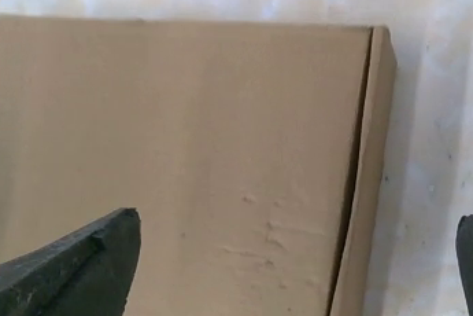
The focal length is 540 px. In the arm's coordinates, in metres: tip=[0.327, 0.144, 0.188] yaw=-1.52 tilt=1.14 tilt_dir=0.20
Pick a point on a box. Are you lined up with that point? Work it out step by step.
Box: at (240, 132)
Where the gripper would land, going straight down: (390, 262)
Error right in the picture ≈ -0.065 m
Error up in the picture ≈ 0.064 m
Picture right, in the arm's axes = (cos(yaw), sin(yaw)) = (cos(-1.52), sin(-1.52)) = (0.051, -0.999)
Picture up, in the arm's axes = (-sin(yaw), cos(yaw)) = (0.999, 0.051)
Move = error right × picture right + error up × picture up = -0.065 × (0.051, -0.999) + 0.064 × (0.999, 0.051) = (0.061, 0.068) m
Goal = tip + move = (0.327, 0.144) + (0.061, 0.068) = (0.388, 0.212) m
Distance to move = √(0.061² + 0.068²) = 0.091 m
Lined up (within 0.02 m)? 0.091 ≥ 0.02, so no
